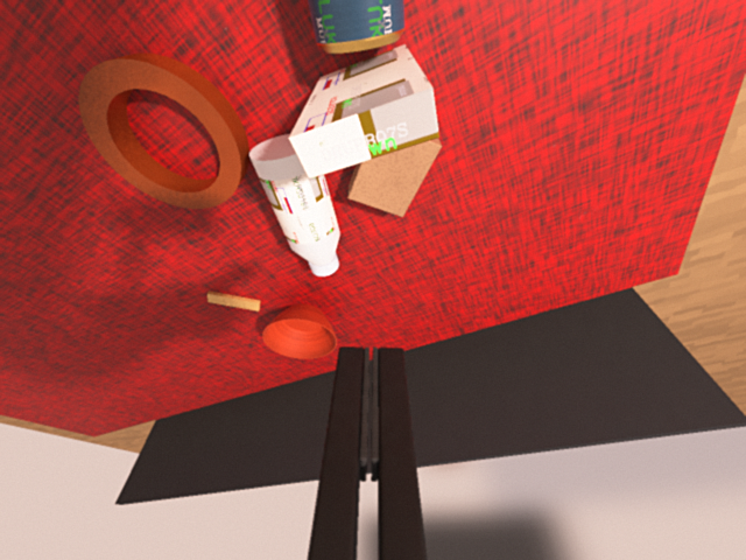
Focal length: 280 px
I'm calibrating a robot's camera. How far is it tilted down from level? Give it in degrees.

44°

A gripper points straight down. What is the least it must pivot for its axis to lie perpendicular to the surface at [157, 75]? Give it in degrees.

1°

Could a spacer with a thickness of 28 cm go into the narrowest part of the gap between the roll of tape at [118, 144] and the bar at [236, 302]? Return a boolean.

False

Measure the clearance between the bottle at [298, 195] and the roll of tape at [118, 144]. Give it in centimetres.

1 cm

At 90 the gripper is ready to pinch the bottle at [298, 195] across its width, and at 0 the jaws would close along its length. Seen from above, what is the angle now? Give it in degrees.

81°

